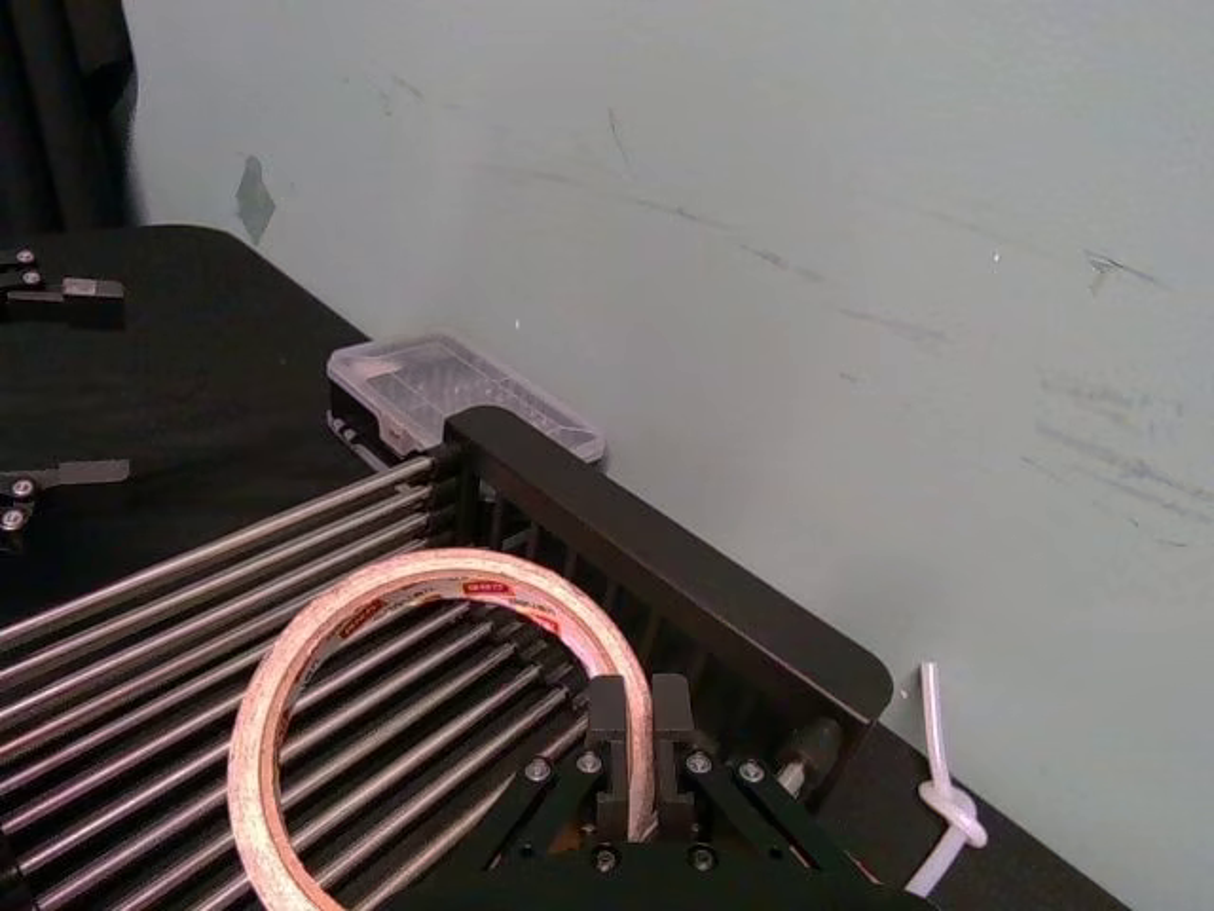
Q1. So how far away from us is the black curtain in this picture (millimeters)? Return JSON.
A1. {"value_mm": 714}

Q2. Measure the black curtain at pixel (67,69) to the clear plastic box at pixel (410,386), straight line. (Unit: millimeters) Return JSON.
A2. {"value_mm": 602}

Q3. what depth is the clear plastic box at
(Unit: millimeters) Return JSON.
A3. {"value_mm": 428}

